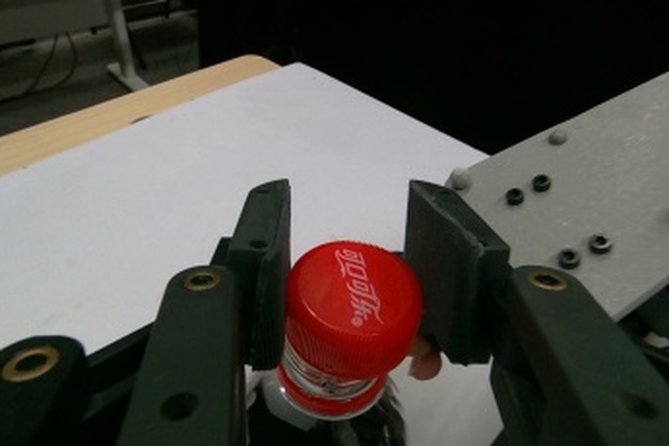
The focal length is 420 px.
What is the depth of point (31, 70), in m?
1.694
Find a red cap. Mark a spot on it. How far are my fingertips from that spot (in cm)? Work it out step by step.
Where the fingertips would meet: pixel (355, 241), depth ≈ 11.4 cm
Red cap: pixel (355, 297), depth ≈ 8.3 cm
Forward = object depth − fingertip depth = 8.3 − 11.4 = -3.1 cm
Right of the fingertips ≈ -0.3 cm
Down from the fingertips ≈ 0.9 cm
Straight-line distance = √(forward² + right² + down²) = √((-3.1)² + (-0.3)² + 0.9²) = 3.2 cm
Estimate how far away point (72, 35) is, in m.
1.955
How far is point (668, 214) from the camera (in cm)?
9.5
